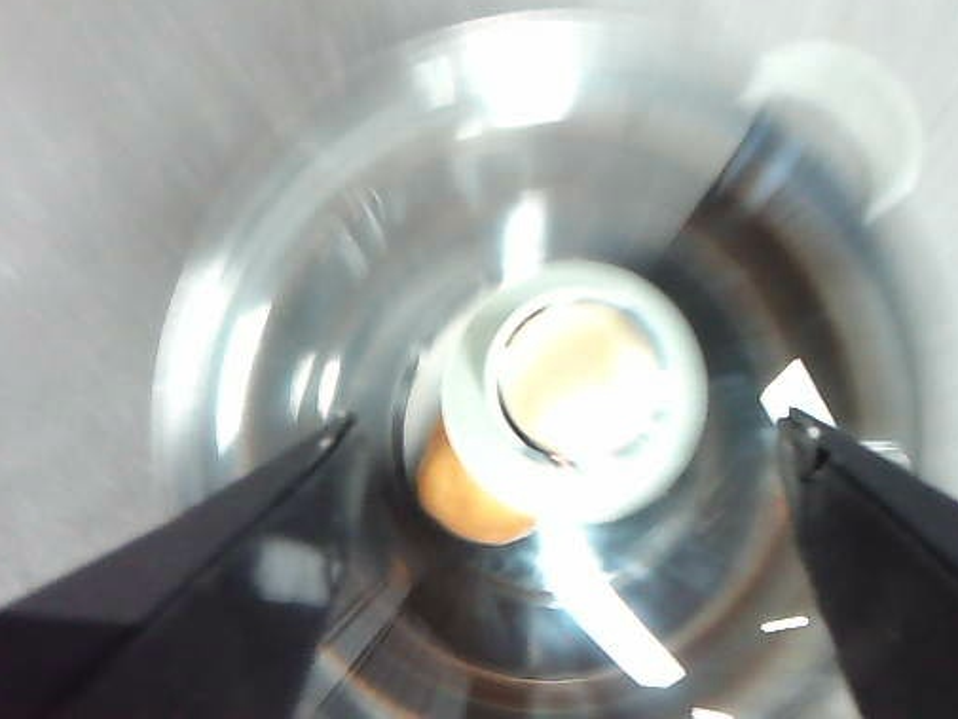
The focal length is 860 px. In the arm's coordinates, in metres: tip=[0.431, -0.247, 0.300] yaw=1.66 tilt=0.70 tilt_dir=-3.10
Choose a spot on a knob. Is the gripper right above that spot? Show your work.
Knob: pixel (570, 414)
Going straight down, the gripper lands at: (559, 494)
Error right in the image ≈ 0.003 m
Error up in the image ≈ 0.019 m
Image right, in the arm's axes = (cos(yaw), sin(yaw)) = (cos(1.66), sin(1.66)) = (-0.089, 0.996)
Image up, in the arm's axes = (-sin(yaw), cos(yaw)) = (-0.996, -0.089)
Move = error right × image right + error up × image up = 0.003 × (-0.089, 0.996) + 0.019 × (-0.996, -0.089) = (-0.019, 0.001) m
New position = tip + move = (0.431, -0.247) + (-0.019, 0.001) = (0.412, -0.246) m
Length of the move = √((-0.019)² + 0.001²) = 0.019 m
Lined up (within 0.02 m)? 0.019 < 0.02, so yes
